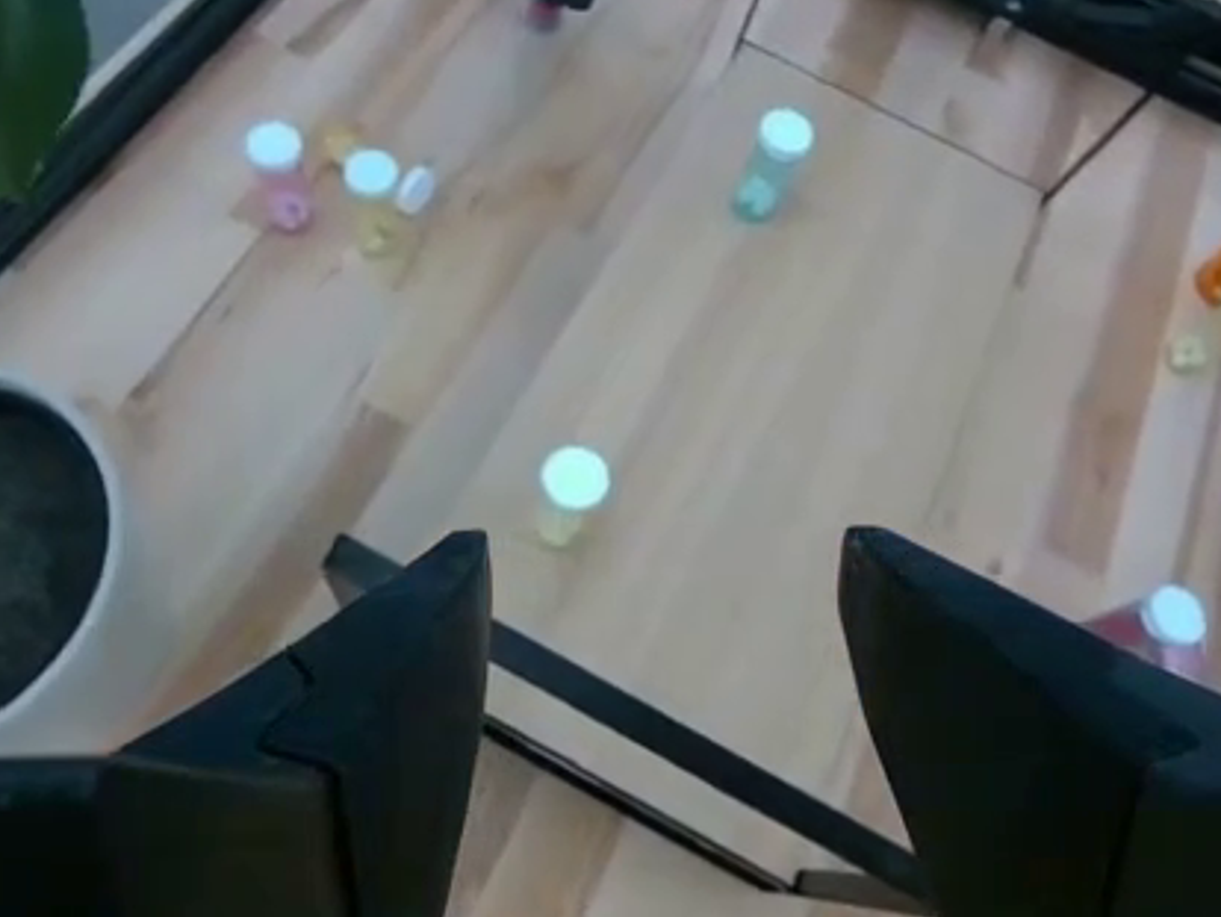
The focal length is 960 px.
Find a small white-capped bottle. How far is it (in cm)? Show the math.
Pixel: (783, 148)
Opposite edges: (744, 218), (797, 112)
Apparent span = √((797 - 744)² + (218 - 112)²) = 119 px
True span ≈ 6.2 cm
Depth = focal length × true span / apparent span = 960 × 6.2 / 119 = 50.0 cm
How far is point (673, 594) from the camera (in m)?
0.421
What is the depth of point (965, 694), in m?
0.078
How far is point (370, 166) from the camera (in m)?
0.473
